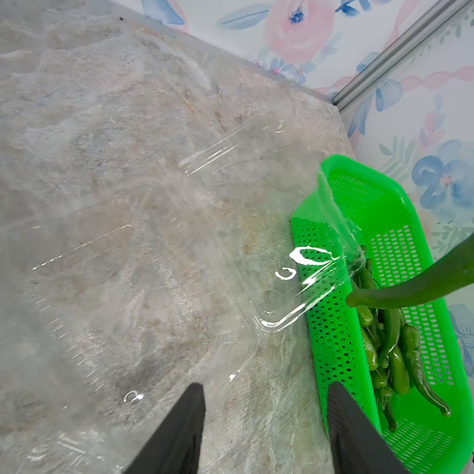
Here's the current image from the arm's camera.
1. lateral offset of the pepper located at (410, 334) from the gripper fingers? Measure in centimeters. Digits only. Count right as positive.
18.2
2. sideways move needed to align with the green basket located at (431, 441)? Measure in centimeters. Digits only. Count right as positive.
22.2
3. Tell me whether the jaws would still fall short of the green basket once pushed 30cm along their axis. (yes/no)
No
4. If the end effector travels 40cm straight along where it's pointed, does it stop short of the pepper located at (410, 334)? (yes/no)
No
